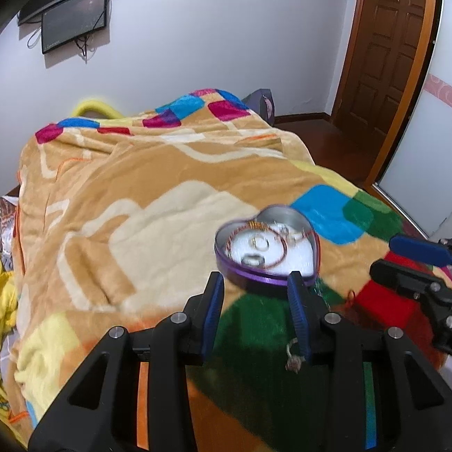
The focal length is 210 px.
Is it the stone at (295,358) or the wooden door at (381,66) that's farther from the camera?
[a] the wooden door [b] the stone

[a]

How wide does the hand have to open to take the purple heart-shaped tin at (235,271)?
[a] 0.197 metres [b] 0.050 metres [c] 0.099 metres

[c]

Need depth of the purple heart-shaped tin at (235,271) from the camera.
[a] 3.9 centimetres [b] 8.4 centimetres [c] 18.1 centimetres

[c]

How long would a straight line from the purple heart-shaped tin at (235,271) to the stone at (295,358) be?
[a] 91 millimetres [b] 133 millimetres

[a]

